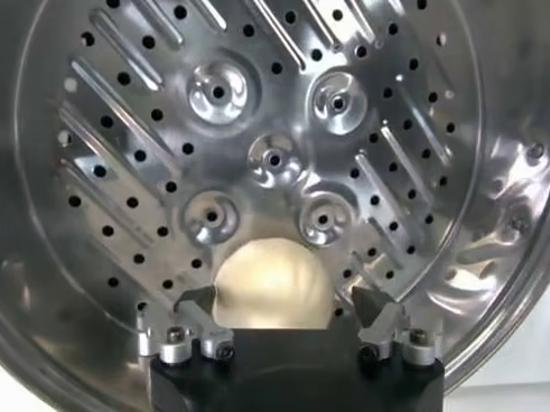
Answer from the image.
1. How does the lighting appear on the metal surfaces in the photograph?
The lighting produces bright reflections and glare on the shiny metal.
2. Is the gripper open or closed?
The gripper is open, with its two jaws spread apart.
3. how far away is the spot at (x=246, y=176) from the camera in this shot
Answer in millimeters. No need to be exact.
The depth is 219 millimeters.
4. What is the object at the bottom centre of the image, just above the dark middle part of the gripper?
It is a smooth, rounded, cream-coloured item that resembles a steamed bun.
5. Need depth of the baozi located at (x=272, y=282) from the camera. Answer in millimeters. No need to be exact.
Depth: 229 millimeters.
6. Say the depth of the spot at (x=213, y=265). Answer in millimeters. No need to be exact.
Estimated at 231 millimeters.
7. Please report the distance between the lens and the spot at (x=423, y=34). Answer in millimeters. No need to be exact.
It's roughly 220 millimeters from the lens.
